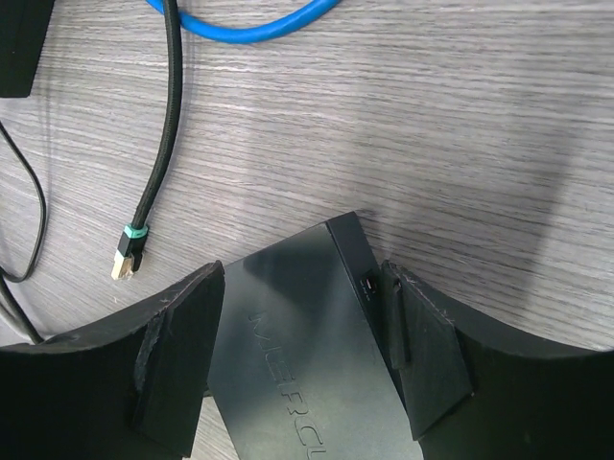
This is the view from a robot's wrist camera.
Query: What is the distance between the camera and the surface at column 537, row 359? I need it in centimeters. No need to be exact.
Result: 5 centimetres
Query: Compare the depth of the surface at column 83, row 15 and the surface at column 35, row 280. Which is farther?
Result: the surface at column 35, row 280
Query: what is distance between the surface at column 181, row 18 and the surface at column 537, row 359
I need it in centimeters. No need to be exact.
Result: 20 centimetres
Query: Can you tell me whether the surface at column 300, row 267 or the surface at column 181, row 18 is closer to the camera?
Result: the surface at column 300, row 267
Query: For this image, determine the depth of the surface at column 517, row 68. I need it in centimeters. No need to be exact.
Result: 12 centimetres
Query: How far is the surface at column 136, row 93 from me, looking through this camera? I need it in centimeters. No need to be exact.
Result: 21 centimetres
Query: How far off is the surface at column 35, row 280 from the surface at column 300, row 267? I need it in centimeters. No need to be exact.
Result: 29 centimetres
